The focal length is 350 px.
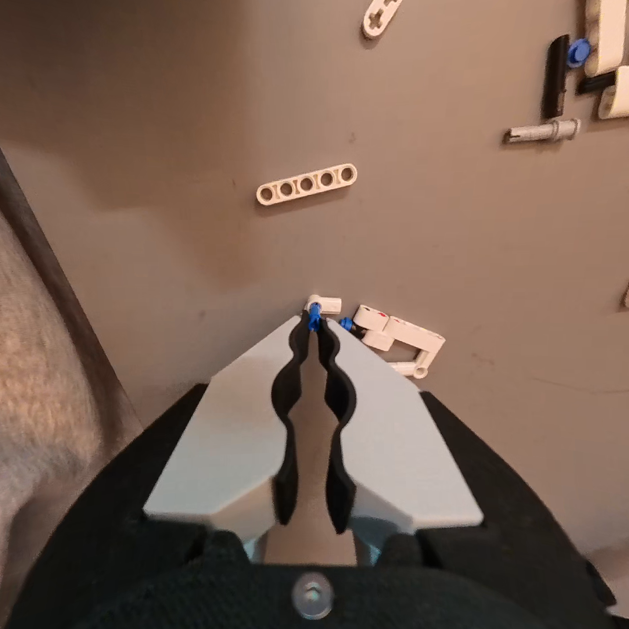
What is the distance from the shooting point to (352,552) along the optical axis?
252 mm

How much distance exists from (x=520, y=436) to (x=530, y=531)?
7.12 inches

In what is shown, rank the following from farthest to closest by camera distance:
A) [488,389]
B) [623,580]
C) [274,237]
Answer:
[623,580], [488,389], [274,237]

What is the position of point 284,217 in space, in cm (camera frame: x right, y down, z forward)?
(-1.2, -3.9, 15.4)

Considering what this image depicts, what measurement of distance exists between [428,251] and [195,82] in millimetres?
111

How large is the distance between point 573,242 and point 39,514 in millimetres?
269

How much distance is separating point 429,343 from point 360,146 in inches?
3.66

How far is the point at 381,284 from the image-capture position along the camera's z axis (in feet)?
0.550

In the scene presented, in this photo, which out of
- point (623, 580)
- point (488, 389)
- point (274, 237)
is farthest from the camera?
point (623, 580)

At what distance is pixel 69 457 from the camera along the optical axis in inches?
6.25

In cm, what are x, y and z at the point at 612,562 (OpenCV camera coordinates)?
(24.8, 20.6, 27.1)

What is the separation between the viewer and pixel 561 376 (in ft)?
0.633

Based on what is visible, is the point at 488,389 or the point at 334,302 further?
the point at 488,389

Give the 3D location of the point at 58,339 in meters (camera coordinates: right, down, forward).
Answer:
(-0.114, 0.012, 0.158)

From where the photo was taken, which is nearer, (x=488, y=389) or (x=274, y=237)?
(x=274, y=237)

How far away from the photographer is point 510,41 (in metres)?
0.134

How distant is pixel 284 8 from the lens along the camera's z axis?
0.128m

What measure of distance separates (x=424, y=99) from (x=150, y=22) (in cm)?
9.7

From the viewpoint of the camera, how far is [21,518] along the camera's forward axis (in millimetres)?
143

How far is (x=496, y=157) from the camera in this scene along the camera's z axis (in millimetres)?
148

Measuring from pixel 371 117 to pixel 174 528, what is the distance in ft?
0.476

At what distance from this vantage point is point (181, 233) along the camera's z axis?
0.154 meters
